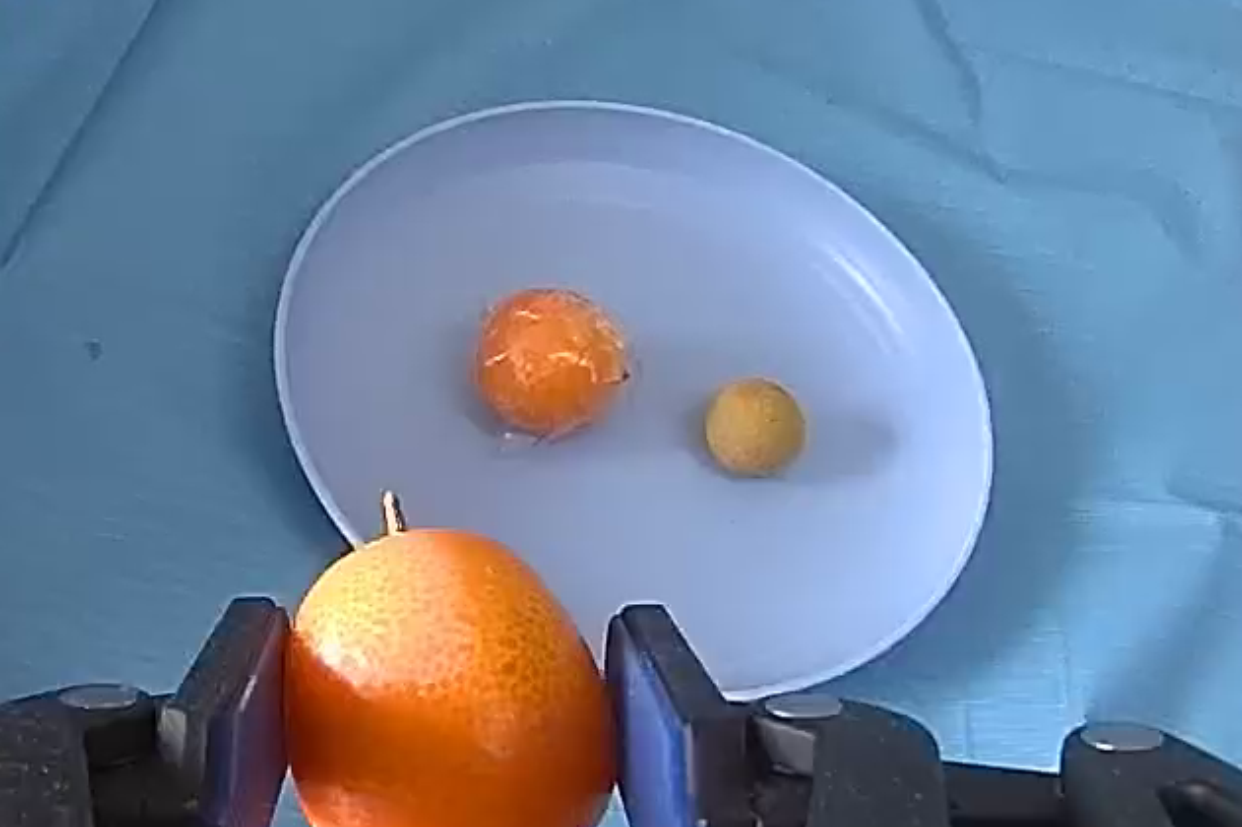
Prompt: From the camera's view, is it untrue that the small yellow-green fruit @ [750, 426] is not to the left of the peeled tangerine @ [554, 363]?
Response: No.

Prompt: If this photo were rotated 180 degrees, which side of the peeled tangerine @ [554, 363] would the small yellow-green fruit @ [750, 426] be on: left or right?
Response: Left.

